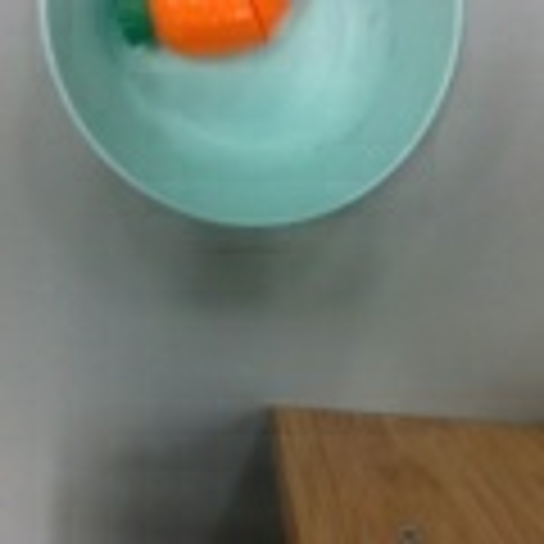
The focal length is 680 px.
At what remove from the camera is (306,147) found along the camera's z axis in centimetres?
26.2

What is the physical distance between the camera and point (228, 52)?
0.236 metres

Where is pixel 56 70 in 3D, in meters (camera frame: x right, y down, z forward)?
(-0.074, -0.070, 0.217)

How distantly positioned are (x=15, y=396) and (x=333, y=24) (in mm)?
195

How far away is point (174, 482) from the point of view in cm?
30.1

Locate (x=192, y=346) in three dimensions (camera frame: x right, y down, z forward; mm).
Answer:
(-43, 22, 287)

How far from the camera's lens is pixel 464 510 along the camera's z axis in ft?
0.741

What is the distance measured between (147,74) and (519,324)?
18.2cm

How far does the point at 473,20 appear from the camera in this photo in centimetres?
26.3

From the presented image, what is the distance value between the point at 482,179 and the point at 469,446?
0.109 metres

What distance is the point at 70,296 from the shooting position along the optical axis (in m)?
0.278

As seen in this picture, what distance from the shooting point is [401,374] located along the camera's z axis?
298 mm

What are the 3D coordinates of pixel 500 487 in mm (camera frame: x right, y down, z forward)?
(73, 69, 246)

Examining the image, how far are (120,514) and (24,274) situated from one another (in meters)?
0.113

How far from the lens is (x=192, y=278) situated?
0.919 feet

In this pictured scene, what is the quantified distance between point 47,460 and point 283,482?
4.50 inches

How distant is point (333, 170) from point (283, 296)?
63 millimetres

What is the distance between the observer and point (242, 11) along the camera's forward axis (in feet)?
0.737
